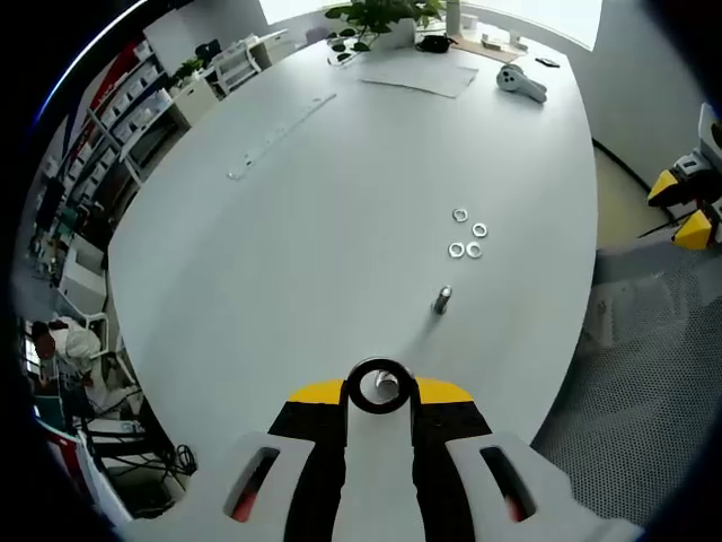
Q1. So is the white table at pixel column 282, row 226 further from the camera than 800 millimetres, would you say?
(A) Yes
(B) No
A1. B

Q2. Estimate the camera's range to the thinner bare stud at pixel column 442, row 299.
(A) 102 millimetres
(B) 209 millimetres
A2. B

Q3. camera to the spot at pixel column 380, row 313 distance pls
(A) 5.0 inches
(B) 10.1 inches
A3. B

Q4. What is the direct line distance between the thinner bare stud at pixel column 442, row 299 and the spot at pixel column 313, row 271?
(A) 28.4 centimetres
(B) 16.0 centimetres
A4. B

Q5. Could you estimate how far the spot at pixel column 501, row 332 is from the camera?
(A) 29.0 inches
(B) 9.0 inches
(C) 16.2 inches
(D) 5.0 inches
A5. B

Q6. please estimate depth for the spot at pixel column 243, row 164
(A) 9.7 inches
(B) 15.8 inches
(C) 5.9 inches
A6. B

